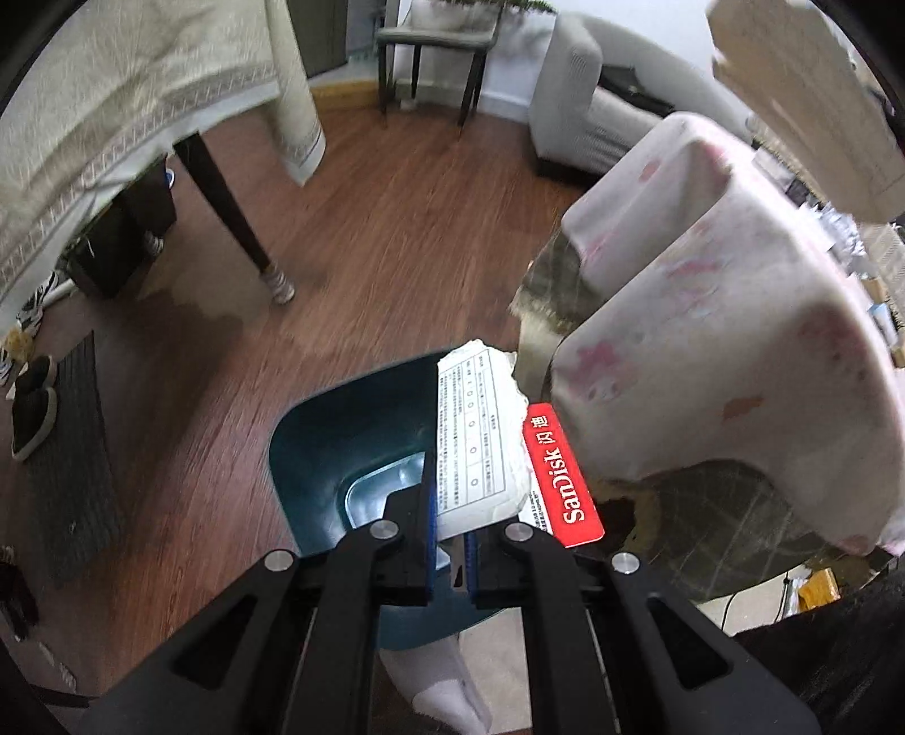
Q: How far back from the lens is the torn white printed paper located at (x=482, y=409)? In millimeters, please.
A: 111 mm.
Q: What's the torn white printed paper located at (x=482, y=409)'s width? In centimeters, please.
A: 3 cm.
